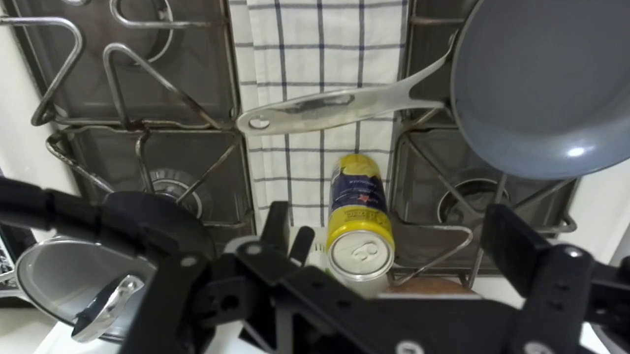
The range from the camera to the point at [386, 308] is 87 mm.
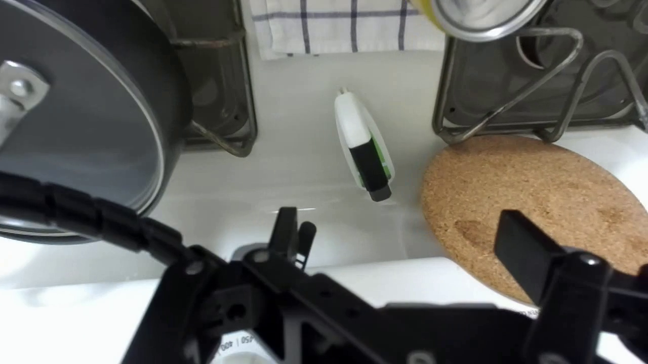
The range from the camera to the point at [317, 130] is 352 mm.
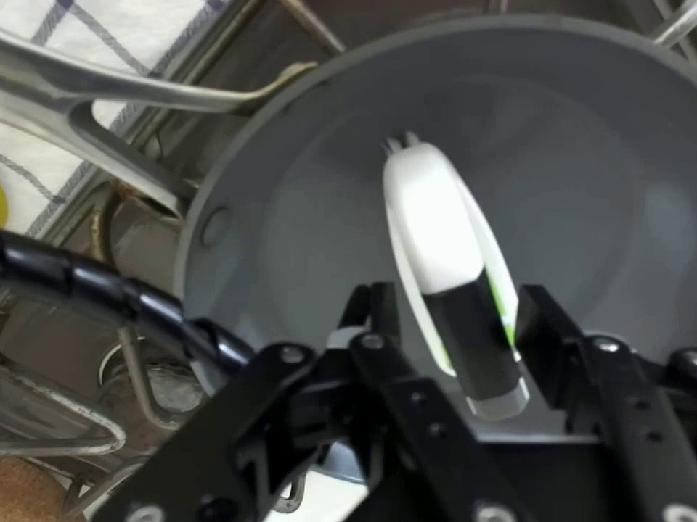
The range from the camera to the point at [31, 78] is 122 mm.
